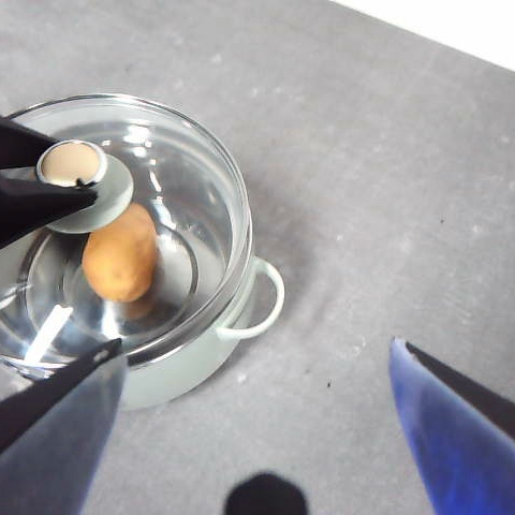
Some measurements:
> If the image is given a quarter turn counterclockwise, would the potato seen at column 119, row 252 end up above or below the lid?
above
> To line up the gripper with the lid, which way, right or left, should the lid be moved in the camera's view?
right
